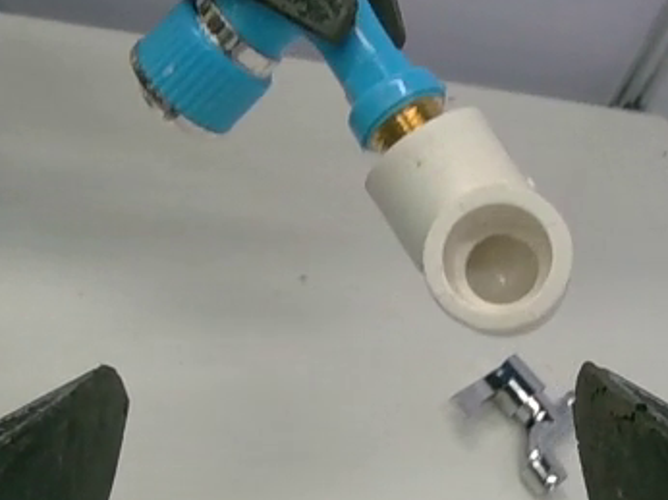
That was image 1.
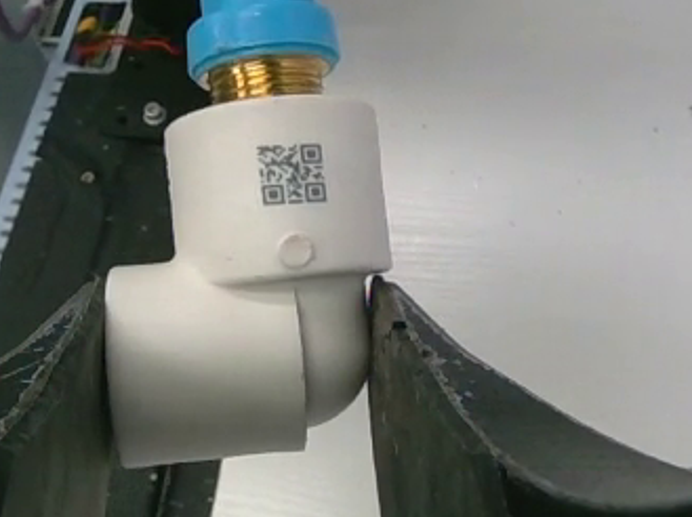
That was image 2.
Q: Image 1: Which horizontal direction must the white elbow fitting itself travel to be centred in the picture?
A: left
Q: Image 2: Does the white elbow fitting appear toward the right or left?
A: left
